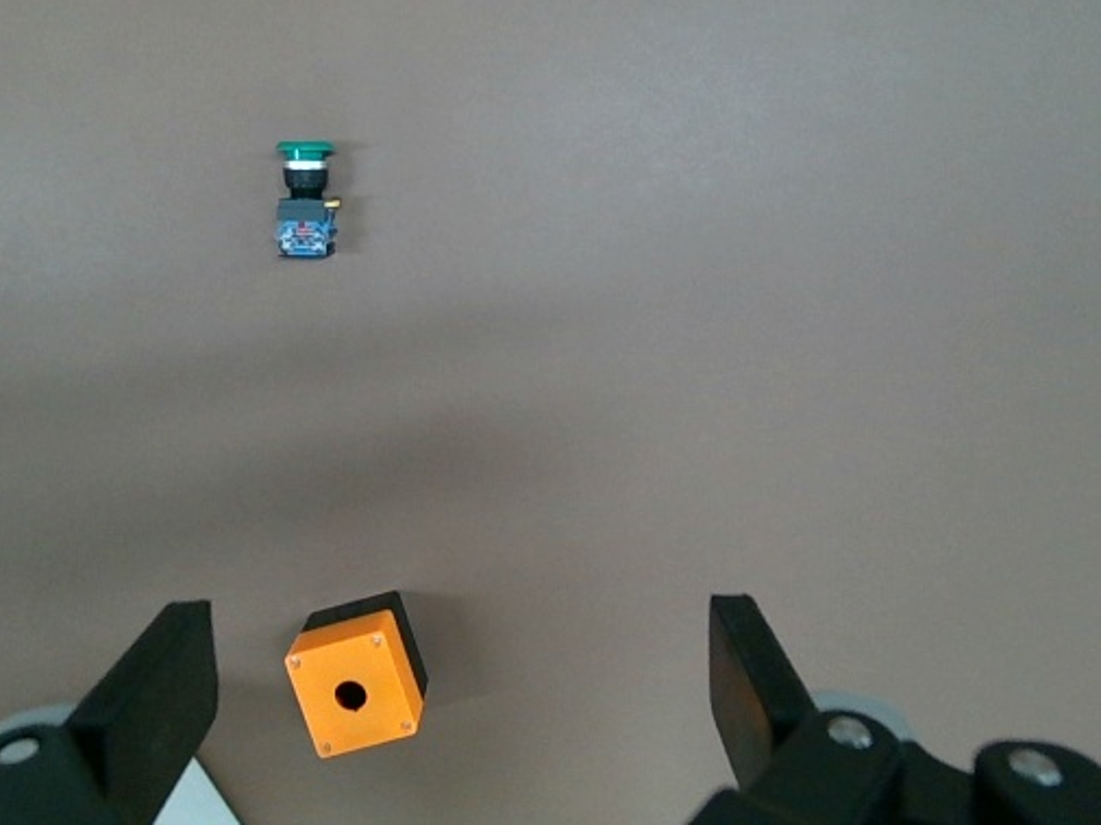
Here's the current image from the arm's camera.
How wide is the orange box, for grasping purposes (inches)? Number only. 3.5
